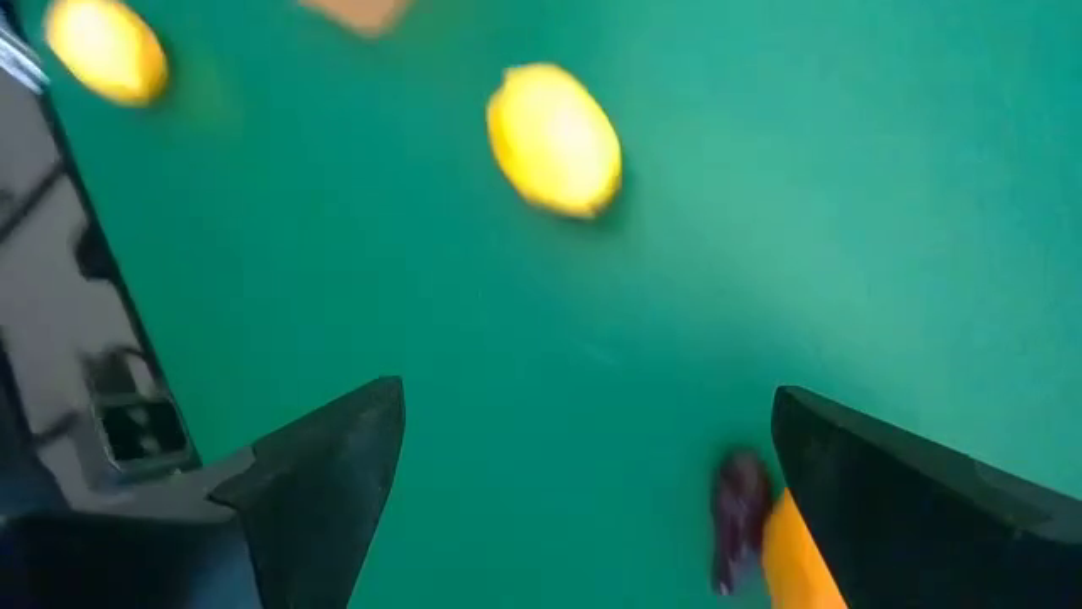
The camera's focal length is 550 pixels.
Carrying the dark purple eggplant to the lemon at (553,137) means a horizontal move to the left in the frame.
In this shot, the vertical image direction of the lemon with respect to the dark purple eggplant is up.
